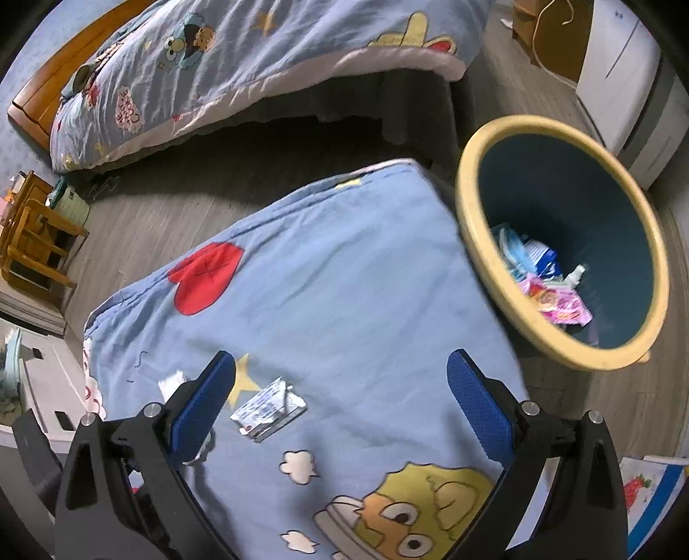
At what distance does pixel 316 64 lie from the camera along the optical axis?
225 mm

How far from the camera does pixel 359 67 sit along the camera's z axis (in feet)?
0.677

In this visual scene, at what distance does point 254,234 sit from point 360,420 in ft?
0.592

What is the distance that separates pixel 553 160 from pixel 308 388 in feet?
1.171

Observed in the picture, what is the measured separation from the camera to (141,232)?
66.6 centimetres

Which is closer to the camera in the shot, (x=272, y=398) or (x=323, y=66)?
(x=272, y=398)

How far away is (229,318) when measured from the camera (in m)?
0.218

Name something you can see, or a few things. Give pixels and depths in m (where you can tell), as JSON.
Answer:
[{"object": "white appliance", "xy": [625, 86]}, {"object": "wooden chair", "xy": [30, 241]}, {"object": "yellow-rimmed blue bin", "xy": [470, 207], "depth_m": 0.171}, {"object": "tissue", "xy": [172, 384]}, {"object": "bed", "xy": [259, 65], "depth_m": 0.270}, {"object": "wrapper", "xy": [269, 407], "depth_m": 0.178}]

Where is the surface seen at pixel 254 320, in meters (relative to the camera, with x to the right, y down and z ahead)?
(-0.072, 0.032, 0.212)

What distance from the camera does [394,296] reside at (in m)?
0.191

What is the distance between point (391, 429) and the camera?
6.34 inches

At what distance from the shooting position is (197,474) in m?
0.175

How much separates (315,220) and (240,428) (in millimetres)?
187

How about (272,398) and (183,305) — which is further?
(183,305)

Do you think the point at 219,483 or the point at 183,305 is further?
the point at 183,305

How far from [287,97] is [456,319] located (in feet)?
1.434

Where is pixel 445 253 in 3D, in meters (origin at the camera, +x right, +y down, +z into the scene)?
(0.079, -0.022, 0.190)

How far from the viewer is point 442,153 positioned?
39.2 centimetres
